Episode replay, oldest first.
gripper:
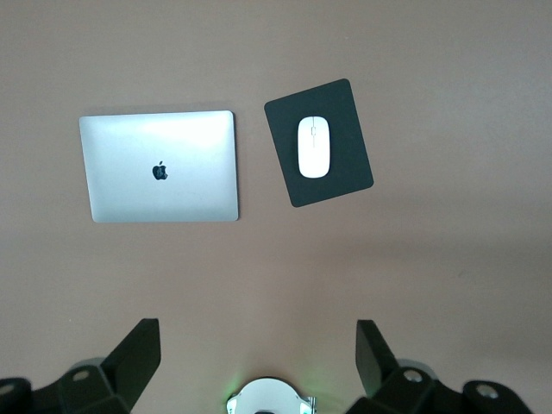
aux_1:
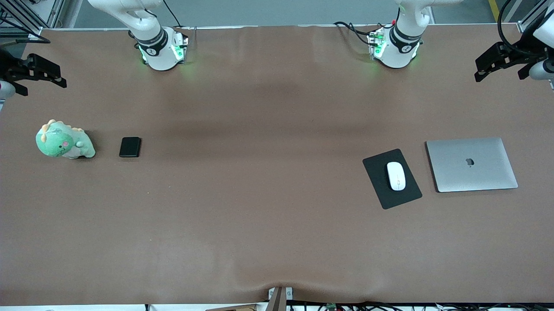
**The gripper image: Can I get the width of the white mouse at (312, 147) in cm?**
about 5.9 cm

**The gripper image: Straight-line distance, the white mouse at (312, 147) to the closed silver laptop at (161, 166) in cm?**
about 29.5 cm

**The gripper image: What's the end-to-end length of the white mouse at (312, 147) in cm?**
about 11.2 cm

